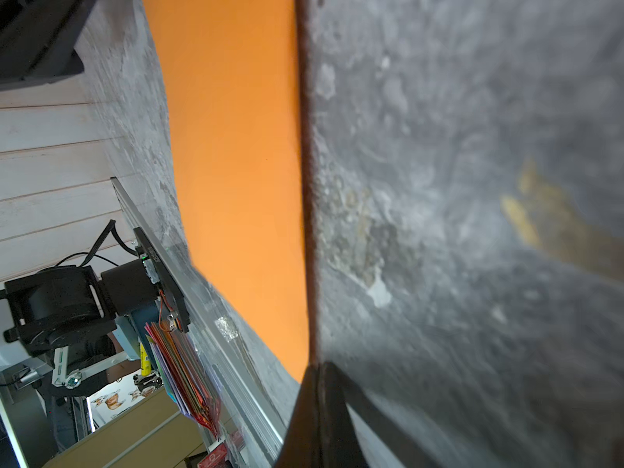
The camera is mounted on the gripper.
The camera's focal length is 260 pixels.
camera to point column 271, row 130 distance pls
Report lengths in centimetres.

7.0 centimetres

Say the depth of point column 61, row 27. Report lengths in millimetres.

121 millimetres

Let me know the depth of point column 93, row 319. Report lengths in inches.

12.3 inches

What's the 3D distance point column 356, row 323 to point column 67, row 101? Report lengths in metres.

0.653 metres

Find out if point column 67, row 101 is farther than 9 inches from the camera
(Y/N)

Y

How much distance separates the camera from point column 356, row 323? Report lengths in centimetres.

7.6 centimetres

